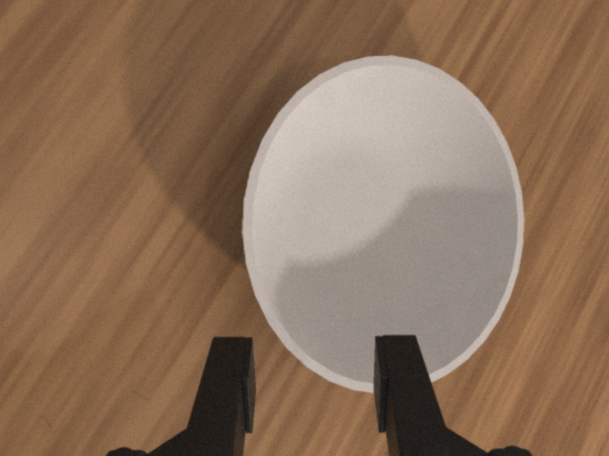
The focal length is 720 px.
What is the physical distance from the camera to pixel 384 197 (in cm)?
26.8

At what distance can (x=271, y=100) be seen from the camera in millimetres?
250

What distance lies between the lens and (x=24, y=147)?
211 mm

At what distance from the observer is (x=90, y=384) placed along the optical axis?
0.222 m

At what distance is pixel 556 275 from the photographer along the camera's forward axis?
0.315 m

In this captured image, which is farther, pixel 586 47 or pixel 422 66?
pixel 586 47

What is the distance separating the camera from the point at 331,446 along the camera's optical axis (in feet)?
0.863

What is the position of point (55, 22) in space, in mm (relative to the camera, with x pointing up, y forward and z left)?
(63, 215, 76)

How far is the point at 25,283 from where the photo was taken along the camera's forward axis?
0.212 meters

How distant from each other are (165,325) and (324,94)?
9.1cm

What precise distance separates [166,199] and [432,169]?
101mm

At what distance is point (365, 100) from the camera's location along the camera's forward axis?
249mm

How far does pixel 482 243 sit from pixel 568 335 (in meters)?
0.082

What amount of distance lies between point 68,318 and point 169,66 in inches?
3.43

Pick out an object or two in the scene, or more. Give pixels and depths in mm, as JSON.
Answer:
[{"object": "bowl", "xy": [383, 218], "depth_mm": 267}]

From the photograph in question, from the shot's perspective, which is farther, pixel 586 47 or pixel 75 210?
pixel 586 47

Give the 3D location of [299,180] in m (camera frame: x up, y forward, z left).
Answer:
(0.016, 0.251, 0.002)

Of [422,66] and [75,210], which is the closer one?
[75,210]
